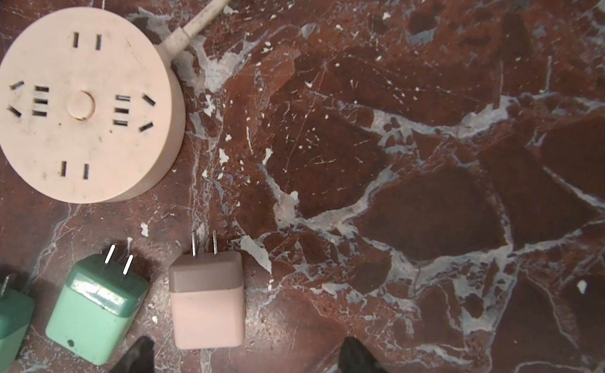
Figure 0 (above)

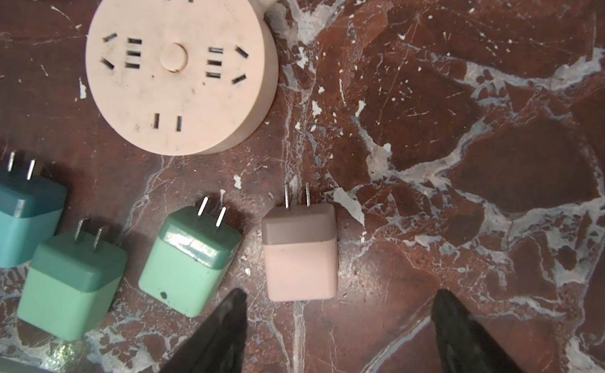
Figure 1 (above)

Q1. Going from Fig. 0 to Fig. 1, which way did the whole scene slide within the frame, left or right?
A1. Right

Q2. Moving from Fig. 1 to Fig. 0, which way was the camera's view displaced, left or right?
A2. Right

